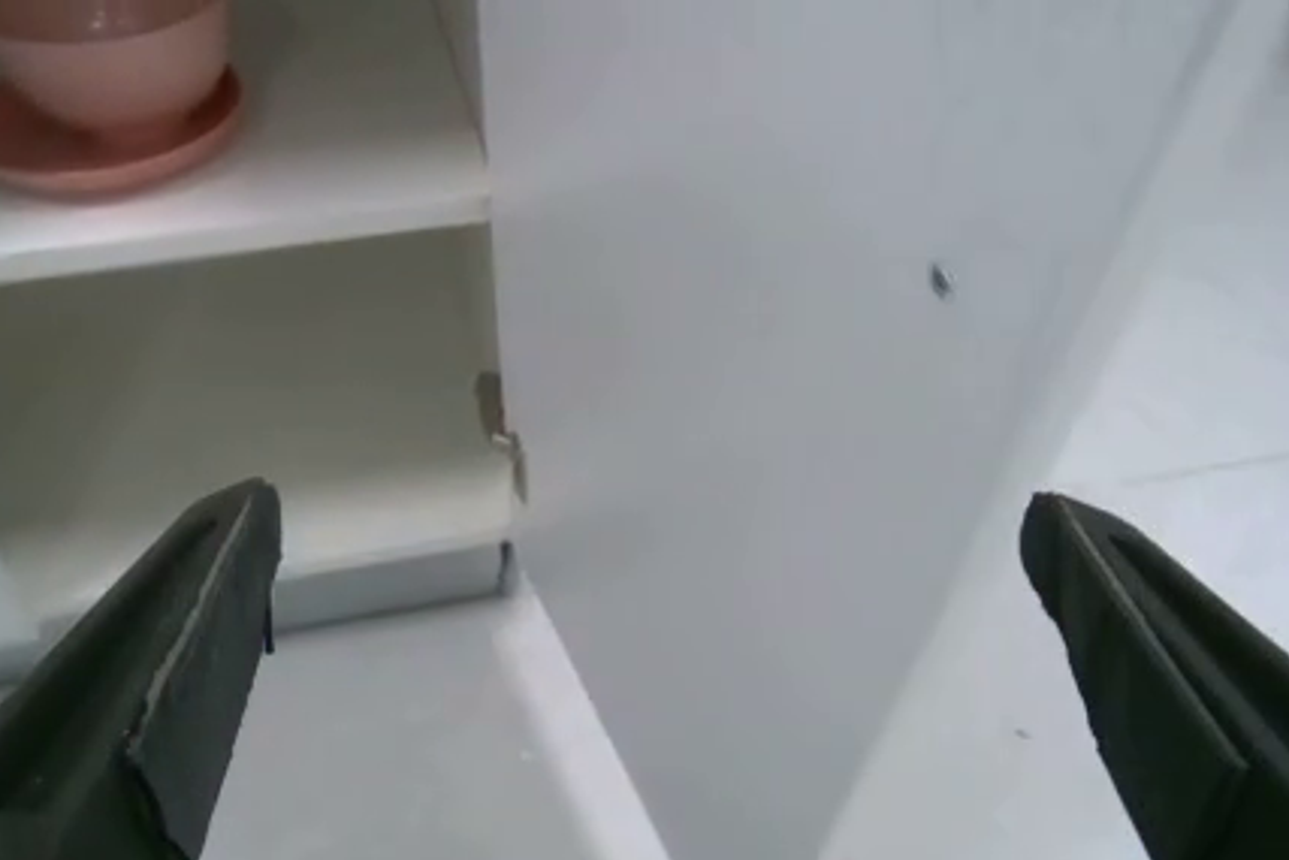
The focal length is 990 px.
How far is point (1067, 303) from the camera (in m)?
0.230
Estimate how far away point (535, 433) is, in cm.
65.7
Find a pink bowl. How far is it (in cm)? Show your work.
Position in the image: (122, 89)
Edges: (23, 95), (225, 64)
Apparent size = sqrt((225 - 23)^2 + (95 - 64)^2) = 204 px
Real size ≈ 11.7 cm
Depth = focal length * real size / apparent size = 990 * 11.7 / 204 = 56.8 cm
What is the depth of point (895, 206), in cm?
27.0
